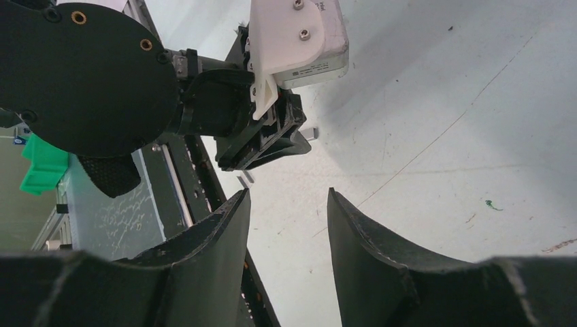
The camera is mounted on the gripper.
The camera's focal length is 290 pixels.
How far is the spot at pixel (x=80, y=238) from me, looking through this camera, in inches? roughly 27.7 in
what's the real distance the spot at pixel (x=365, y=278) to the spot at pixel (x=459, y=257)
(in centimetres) roughly 20.5 cm
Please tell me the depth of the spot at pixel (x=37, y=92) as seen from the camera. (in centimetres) roughly 10.0 cm
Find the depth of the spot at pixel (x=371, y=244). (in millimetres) roughly 82 mm
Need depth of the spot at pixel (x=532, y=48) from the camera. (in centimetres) roughly 22.5 cm
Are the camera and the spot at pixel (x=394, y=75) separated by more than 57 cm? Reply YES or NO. NO
